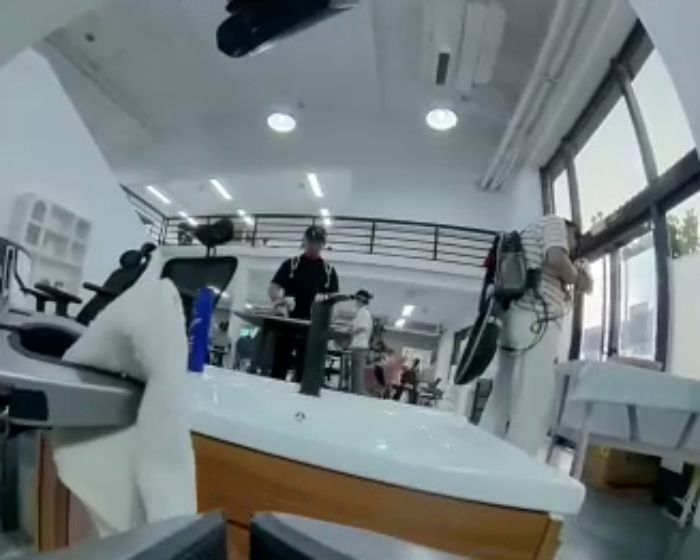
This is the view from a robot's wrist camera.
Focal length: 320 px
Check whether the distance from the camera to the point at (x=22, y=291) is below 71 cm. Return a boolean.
False
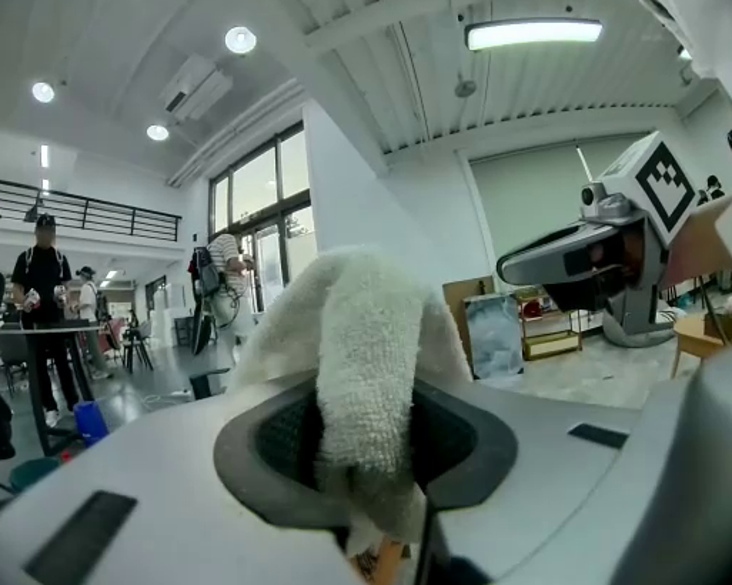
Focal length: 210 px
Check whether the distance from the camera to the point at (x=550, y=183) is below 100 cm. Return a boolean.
False
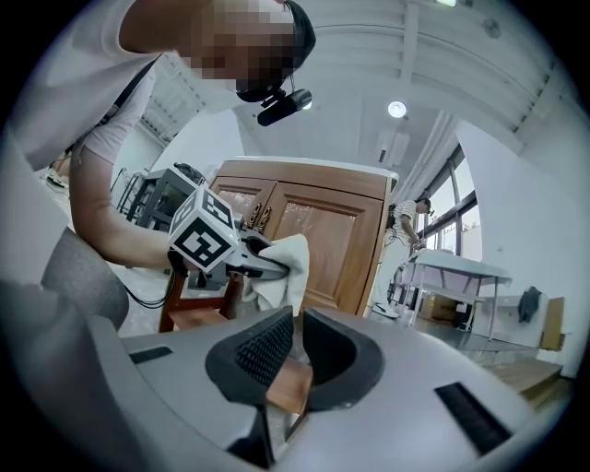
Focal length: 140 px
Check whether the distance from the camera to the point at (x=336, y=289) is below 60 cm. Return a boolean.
True
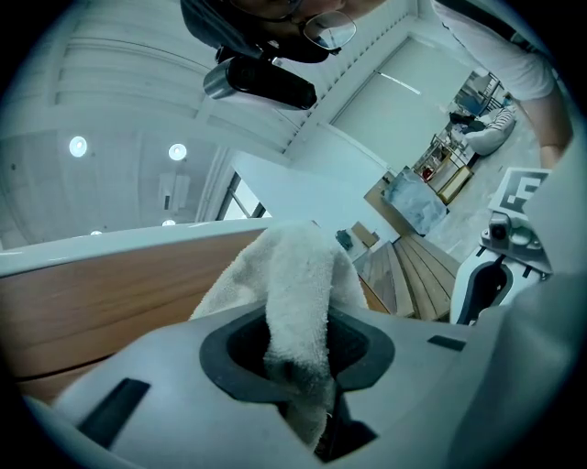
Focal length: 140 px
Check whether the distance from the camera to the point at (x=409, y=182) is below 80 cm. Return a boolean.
False
